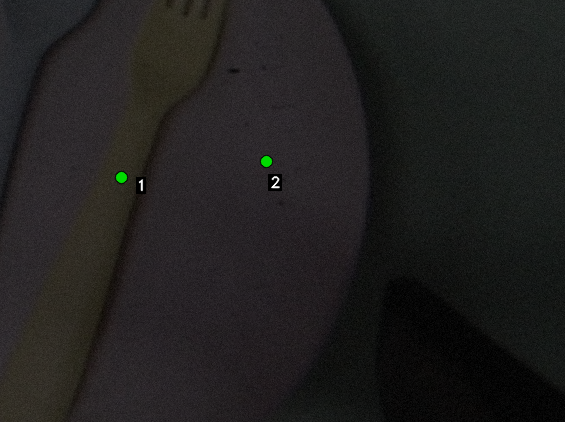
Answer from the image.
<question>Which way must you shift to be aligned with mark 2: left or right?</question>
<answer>right</answer>
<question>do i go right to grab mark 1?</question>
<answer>no</answer>
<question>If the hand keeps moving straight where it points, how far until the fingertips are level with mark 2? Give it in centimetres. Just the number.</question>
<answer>14.4</answer>
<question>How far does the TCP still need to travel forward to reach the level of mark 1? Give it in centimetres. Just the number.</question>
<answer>13.9</answer>
